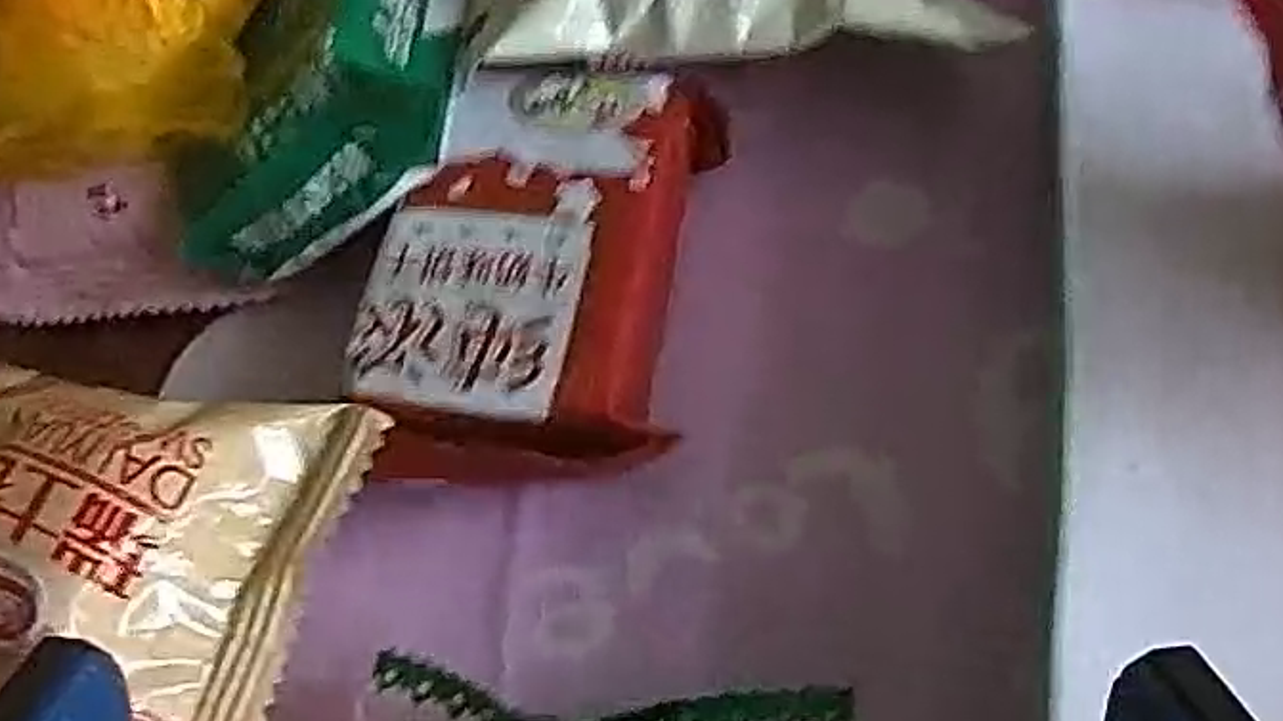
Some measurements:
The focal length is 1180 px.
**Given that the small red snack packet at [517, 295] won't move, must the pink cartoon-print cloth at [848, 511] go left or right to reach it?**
left

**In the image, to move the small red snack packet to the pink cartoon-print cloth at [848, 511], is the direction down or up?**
down

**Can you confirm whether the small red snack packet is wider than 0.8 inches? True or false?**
true

